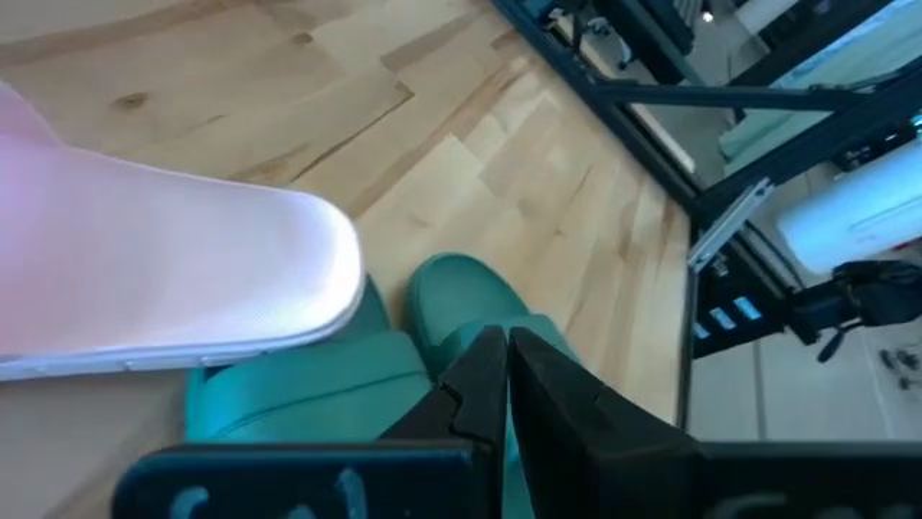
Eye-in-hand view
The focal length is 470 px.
What's the approach-axis offset to the pink slide from the fingertips? (in cm) Format: JSON
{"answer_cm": 7.9}
Quick one: lateral offset from the jaws to the pink slide? (in cm) Format: JSON Use signs: + is right.
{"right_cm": -12.8}
